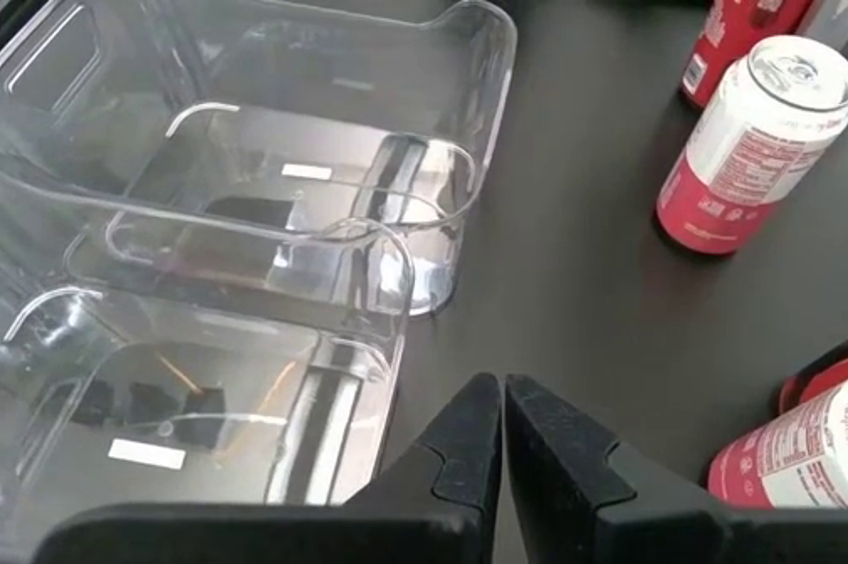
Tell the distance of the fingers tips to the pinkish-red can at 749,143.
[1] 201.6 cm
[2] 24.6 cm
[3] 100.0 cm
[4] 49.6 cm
2
